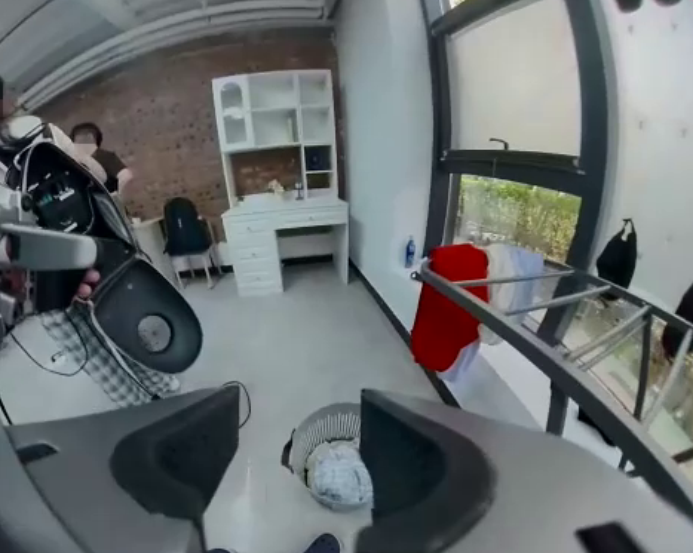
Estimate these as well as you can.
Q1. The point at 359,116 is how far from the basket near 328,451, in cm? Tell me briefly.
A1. The point at 359,116 lies at a distance from the basket near 328,451 of about 221.2 centimetres.

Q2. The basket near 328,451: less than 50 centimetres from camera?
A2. No

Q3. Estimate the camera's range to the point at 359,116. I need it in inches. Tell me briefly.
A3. Seen from the camera, the point at 359,116 lies at a depth of 66.7 inches.

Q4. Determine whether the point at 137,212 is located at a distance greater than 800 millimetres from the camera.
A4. Yes

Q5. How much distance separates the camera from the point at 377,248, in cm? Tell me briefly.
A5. The point at 377,248 sits 175.1 centimetres from the camera.

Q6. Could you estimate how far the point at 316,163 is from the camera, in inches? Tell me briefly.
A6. From the lens, the point at 316,163 is about 76.8 inches away.

